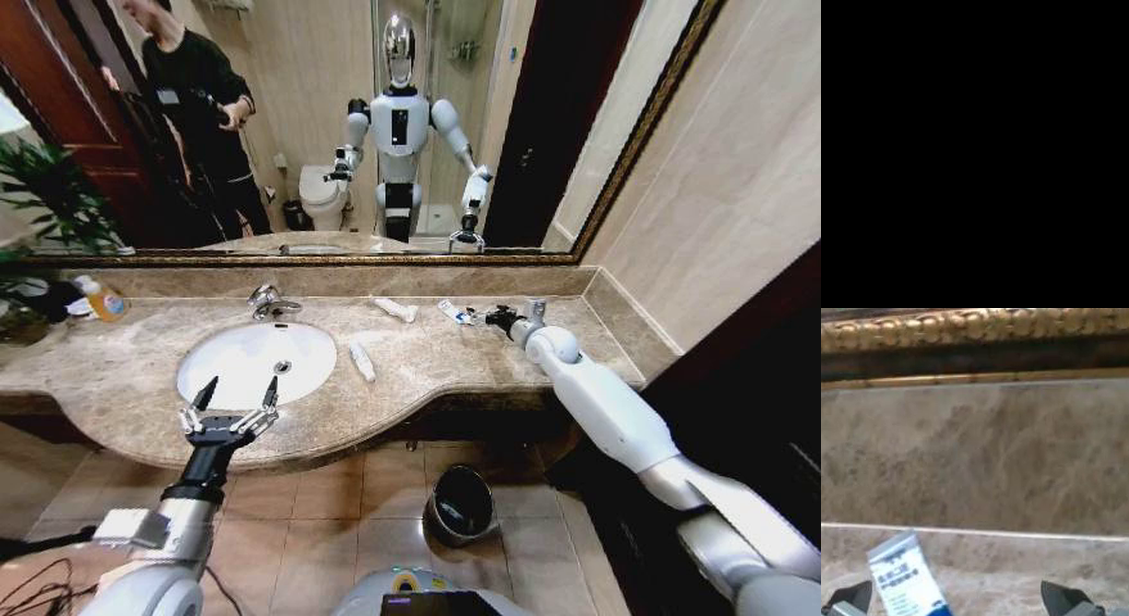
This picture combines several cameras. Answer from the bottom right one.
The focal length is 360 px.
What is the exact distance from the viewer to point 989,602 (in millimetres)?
317

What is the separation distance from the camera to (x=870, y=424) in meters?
0.363

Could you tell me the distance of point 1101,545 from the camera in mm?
364

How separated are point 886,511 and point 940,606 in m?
0.123

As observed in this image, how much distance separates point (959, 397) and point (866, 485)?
133 millimetres

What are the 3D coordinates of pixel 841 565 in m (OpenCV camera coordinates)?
(-0.141, 0.082, 0.359)

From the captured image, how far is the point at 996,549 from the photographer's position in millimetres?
367

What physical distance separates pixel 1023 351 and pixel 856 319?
0.155 metres

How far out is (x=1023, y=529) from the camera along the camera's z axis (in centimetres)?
38.0

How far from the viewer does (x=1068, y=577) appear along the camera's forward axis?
1.097 ft

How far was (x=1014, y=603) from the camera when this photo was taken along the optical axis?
1.033 feet

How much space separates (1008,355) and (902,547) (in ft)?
0.566

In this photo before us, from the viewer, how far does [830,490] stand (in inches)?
15.55

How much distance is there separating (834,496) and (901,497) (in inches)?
3.21

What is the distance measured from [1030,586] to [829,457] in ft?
0.775

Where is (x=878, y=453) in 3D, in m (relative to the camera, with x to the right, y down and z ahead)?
(-0.104, -0.006, 0.372)

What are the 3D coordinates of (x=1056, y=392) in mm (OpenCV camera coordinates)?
(72, -47, 331)

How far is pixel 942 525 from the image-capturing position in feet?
1.284
